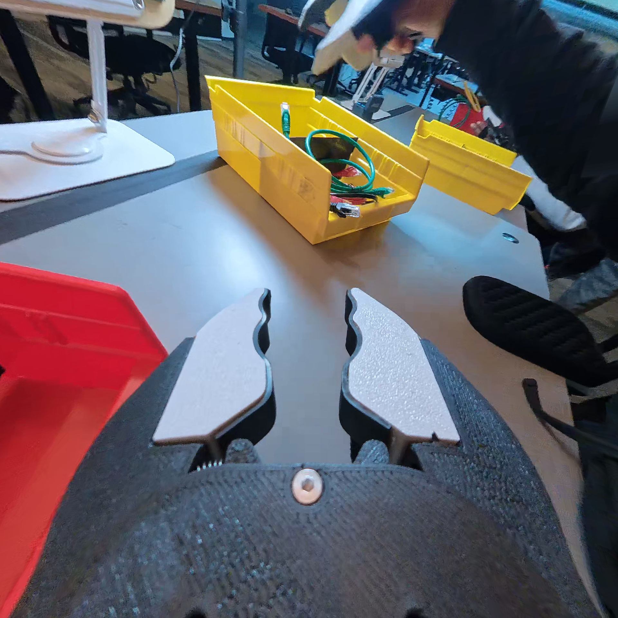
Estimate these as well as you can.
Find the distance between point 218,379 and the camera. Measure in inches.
About 3.0 in.
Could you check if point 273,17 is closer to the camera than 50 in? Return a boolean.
false
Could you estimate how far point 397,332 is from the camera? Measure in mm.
Looks like 96 mm.
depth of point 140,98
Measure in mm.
It's about 1828 mm away.
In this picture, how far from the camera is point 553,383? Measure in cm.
It's roughly 30.1 cm from the lens.
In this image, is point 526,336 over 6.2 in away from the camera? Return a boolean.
true
